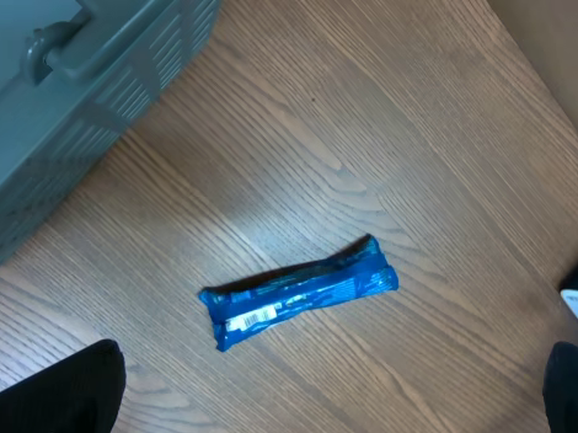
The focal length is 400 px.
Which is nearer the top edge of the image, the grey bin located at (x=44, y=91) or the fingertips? the grey bin located at (x=44, y=91)
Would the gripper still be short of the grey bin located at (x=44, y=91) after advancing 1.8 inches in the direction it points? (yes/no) yes
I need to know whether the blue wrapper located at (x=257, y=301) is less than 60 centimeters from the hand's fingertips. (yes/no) yes
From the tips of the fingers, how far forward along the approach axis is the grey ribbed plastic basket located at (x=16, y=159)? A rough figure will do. 3 inches
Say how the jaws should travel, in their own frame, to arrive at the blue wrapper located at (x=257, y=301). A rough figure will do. 3 inches left / 6 inches down / 9 inches forward
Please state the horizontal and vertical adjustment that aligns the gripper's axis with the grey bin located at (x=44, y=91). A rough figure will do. 5 inches left / 2 inches up
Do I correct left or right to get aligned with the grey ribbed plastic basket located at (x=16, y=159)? left
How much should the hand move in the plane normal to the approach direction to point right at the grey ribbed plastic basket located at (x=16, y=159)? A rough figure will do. 5 inches left, then 1 inch up
